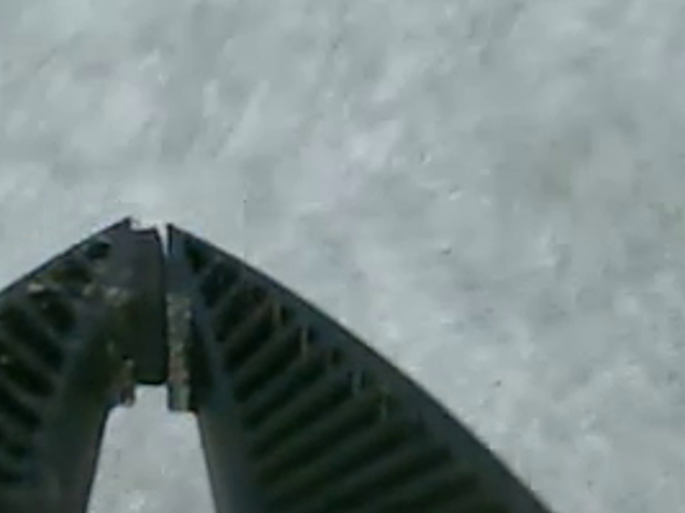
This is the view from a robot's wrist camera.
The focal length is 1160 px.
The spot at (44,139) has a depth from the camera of 0.222 meters.
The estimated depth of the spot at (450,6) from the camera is 0.234 meters.
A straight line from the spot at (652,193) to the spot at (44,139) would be 0.129 meters long.
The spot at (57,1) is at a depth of 0.215 meters.
